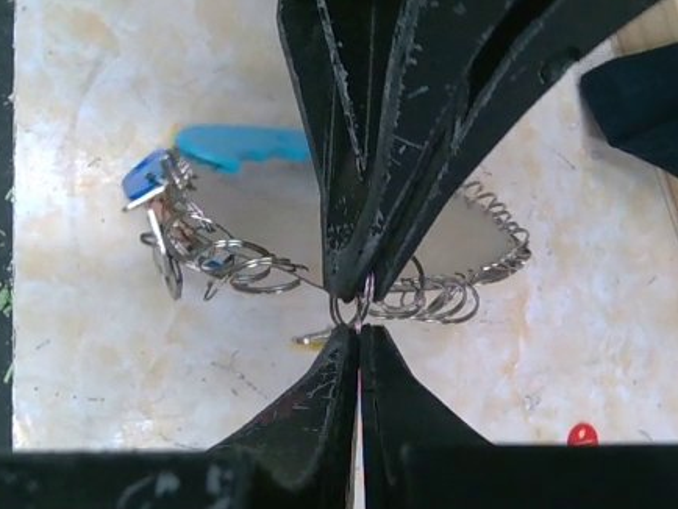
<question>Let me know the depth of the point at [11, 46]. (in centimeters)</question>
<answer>roughly 27.0cm</answer>
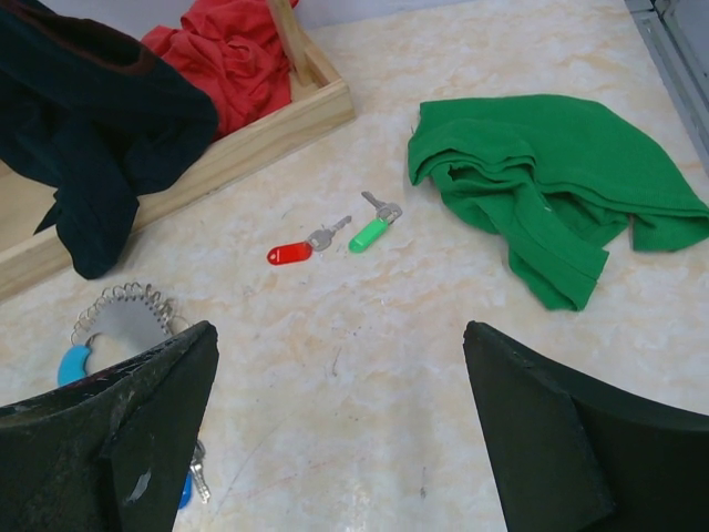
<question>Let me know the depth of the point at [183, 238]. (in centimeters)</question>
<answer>roughly 49.5cm</answer>
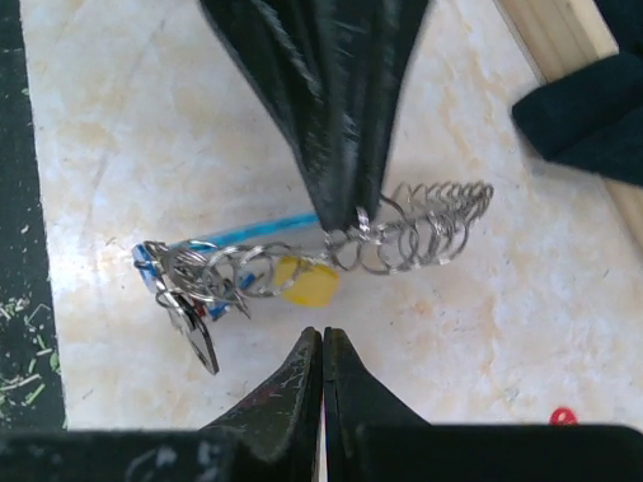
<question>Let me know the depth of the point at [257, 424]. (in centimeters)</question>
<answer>roughly 7.8cm</answer>
